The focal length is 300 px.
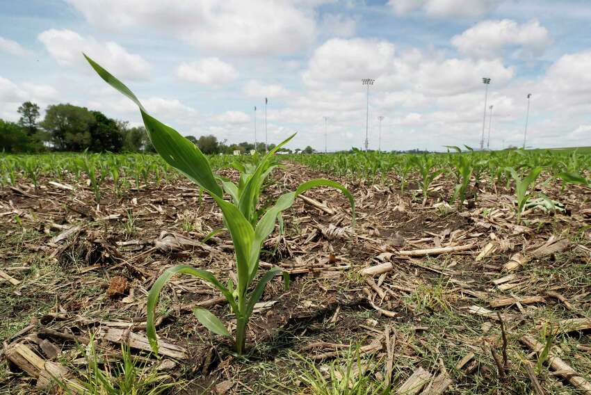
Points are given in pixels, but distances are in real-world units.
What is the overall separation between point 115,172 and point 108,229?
5.33 ft

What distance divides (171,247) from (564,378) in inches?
85.4

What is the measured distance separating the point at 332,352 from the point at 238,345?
1.29 feet

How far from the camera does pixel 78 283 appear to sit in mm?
1863

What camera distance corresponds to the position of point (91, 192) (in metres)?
4.30

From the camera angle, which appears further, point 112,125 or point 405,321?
point 112,125

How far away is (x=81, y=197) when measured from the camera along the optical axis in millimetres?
4012

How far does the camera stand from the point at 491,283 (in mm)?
1848

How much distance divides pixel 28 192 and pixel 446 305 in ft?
16.9

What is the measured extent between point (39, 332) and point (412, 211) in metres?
3.17

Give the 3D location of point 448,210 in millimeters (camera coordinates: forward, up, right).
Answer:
(3125, -132, 1573)

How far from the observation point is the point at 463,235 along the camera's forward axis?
2.54m

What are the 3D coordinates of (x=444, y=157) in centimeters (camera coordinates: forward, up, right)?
(689, 90, 338)

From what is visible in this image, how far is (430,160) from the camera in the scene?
411 cm

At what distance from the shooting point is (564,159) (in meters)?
6.09

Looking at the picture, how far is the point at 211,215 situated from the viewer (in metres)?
3.12

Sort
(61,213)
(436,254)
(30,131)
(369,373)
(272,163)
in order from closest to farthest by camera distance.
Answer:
(369,373) → (436,254) → (272,163) → (61,213) → (30,131)

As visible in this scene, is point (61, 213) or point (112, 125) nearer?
point (61, 213)

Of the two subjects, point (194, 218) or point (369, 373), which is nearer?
point (369, 373)

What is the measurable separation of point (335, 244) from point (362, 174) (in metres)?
3.52

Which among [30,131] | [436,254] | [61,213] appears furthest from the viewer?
[30,131]

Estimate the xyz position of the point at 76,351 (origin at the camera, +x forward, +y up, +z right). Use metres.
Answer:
(1.29, -0.65, -0.92)

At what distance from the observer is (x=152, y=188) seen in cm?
461
